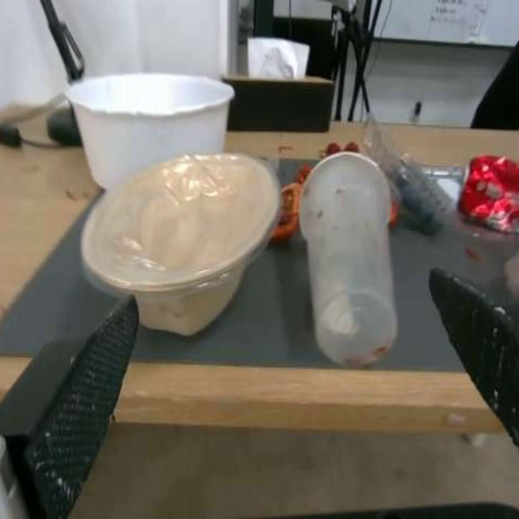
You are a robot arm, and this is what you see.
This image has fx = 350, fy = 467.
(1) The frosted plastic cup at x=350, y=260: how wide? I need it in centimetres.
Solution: 6.3 centimetres
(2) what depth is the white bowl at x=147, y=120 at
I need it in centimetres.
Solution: 39.6 centimetres
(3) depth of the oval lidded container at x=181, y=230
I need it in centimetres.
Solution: 32.3 centimetres
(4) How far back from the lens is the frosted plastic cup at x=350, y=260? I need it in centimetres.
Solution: 25.2 centimetres
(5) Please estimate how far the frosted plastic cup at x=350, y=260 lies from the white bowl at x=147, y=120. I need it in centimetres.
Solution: 26.6 centimetres
